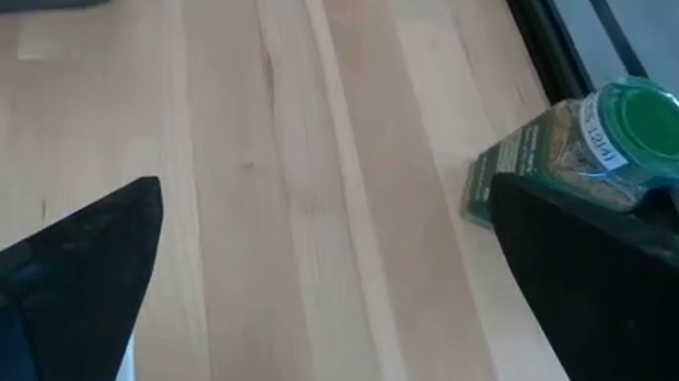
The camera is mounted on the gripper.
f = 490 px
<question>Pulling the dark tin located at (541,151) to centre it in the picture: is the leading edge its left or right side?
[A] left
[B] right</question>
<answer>[A]</answer>
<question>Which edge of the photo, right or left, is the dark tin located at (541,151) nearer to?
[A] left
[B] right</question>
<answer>[B]</answer>
